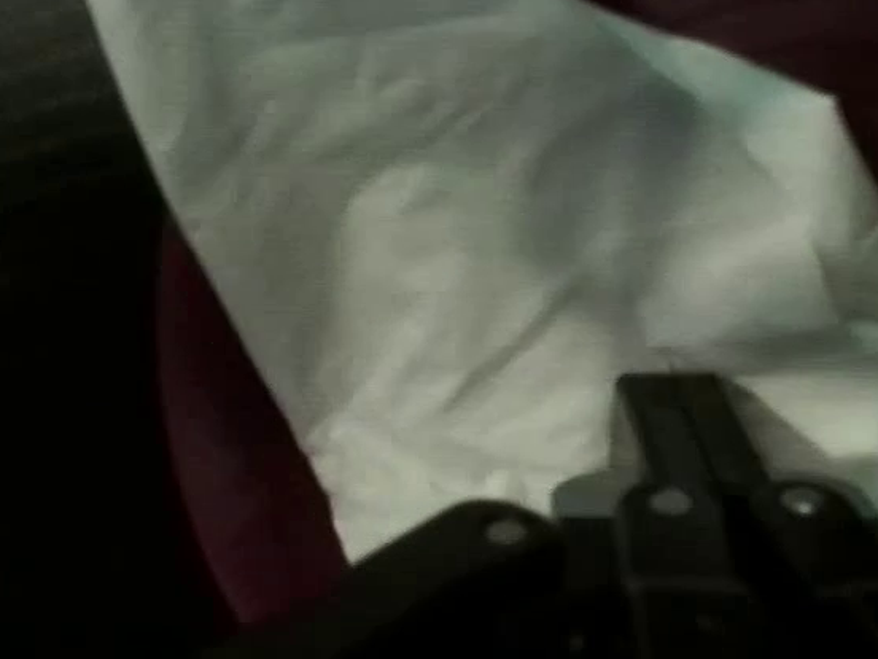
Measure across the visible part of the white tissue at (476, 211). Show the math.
Physical size: about 8.0 cm
Edge pixels: (251, 359), (722, 51)
Size in pixels = sqrt((722 - 251)^2 + (359 - 51)^2) = 563 px
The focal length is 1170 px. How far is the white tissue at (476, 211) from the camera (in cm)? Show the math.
Distance = focal length * physical size / size in pixels = 1170 * 8.0 / 563 = 16.6 cm
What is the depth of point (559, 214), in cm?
16.5
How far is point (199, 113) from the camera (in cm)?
16.2
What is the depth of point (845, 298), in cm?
16.2
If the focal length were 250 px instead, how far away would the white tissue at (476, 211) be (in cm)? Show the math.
Distance = focal length * physical size / size in pixels = 250 * 8.0 / 563 = 3.6 cm
